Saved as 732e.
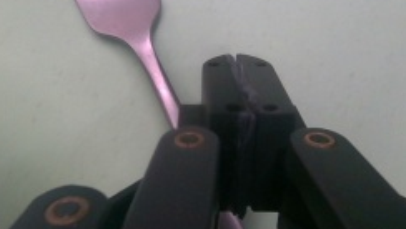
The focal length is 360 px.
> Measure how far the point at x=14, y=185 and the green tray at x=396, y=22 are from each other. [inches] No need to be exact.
5 inches
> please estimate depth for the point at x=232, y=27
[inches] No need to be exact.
5 inches
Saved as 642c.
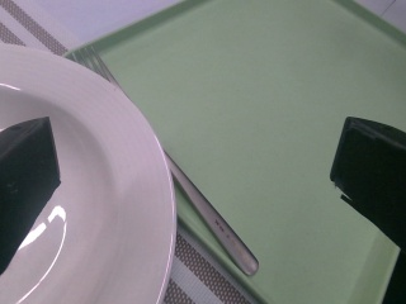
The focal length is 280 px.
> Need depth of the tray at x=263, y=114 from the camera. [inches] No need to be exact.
10 inches
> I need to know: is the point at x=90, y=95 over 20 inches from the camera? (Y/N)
N
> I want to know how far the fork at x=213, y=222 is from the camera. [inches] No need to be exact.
7 inches
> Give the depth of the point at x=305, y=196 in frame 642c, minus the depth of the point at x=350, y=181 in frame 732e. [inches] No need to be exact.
6 inches
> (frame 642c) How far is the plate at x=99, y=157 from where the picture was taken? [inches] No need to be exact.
6 inches
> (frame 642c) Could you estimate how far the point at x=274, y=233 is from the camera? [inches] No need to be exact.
8 inches
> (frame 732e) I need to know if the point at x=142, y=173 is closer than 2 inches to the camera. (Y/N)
N
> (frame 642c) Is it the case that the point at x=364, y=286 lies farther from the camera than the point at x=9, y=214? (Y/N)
Y
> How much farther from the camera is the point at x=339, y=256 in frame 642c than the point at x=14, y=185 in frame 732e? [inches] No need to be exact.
4 inches
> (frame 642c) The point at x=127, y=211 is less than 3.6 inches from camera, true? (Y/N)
N
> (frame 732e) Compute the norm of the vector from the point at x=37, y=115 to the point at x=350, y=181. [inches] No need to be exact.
3 inches
